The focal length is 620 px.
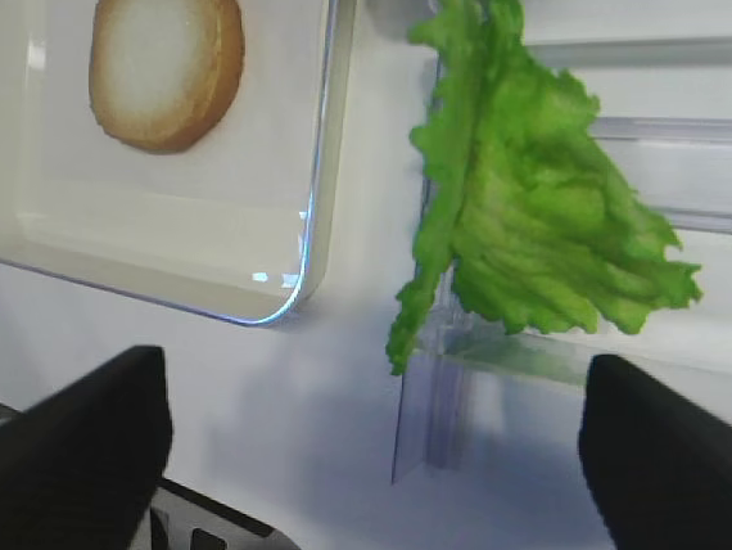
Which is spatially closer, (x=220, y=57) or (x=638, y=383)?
(x=638, y=383)

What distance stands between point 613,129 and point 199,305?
0.184m

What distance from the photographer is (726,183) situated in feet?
0.630

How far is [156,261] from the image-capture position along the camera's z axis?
328 millimetres

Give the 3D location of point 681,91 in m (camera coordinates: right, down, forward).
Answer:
(0.101, -0.059, 0.198)

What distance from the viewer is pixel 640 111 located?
0.204 metres

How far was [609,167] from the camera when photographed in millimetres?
126

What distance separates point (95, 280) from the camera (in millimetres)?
319

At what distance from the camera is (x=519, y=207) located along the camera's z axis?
0.519ft

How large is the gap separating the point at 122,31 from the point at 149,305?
13.7 centimetres

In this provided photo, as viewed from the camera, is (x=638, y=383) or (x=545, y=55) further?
(x=545, y=55)

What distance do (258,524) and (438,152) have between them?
22.5cm

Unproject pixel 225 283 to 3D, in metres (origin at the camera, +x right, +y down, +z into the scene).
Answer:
(-0.067, 0.004, 0.303)

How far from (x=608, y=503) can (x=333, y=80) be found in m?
0.196

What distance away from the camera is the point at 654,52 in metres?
0.201

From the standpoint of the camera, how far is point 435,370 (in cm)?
24.6

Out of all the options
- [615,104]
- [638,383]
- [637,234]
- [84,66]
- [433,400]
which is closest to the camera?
[638,383]

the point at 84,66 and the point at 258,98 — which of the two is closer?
the point at 258,98

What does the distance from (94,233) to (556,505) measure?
27.4 centimetres

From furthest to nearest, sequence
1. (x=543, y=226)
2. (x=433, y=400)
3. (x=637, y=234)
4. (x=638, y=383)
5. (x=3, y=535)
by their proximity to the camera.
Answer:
(x=433, y=400), (x=543, y=226), (x=637, y=234), (x=638, y=383), (x=3, y=535)

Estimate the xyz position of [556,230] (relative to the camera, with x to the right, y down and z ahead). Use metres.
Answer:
(0.048, -0.011, 0.156)

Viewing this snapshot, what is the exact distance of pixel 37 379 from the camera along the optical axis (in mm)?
390

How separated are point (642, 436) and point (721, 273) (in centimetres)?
12.0
